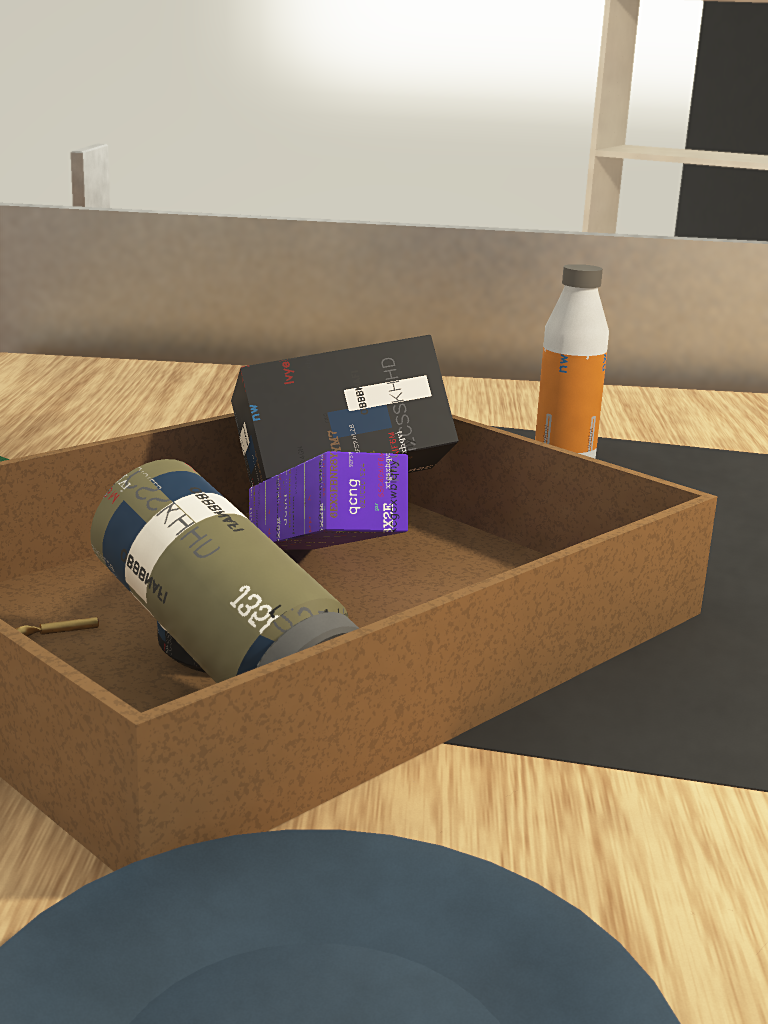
The bottle at pixel (574, 364) is at a depth of 97 centimeters.
The jar at pixel (210, 572) sits 57 centimeters from the camera.
Of the surface at (447, 520) and the box at pixel (333, 500), the shallower in depth is the box at pixel (333, 500).
